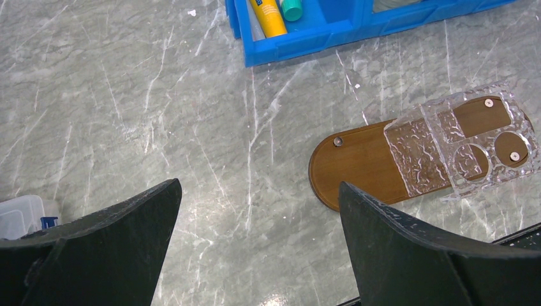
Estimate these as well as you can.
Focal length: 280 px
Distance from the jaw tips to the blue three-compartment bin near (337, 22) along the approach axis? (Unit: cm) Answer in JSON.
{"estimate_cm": 26.5}
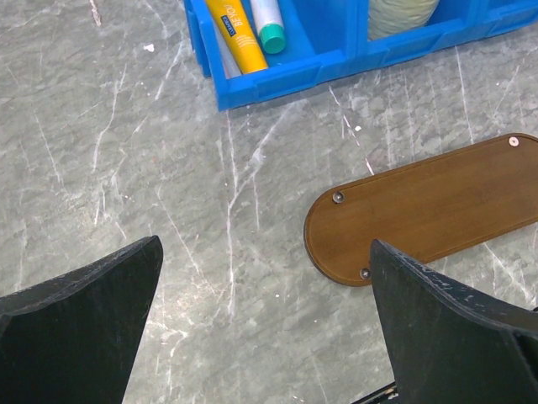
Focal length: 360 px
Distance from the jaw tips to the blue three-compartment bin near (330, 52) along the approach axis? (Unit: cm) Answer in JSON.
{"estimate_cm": 27.9}
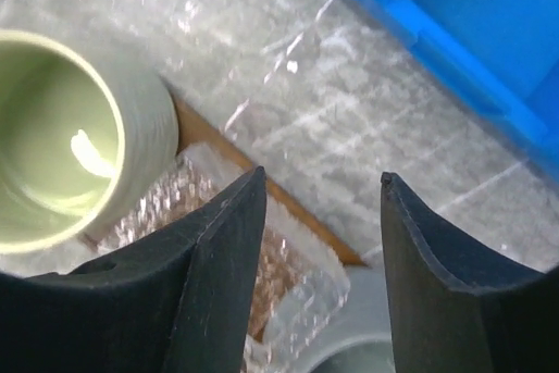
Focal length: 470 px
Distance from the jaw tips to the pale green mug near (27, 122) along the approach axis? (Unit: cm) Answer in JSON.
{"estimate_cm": 8.7}
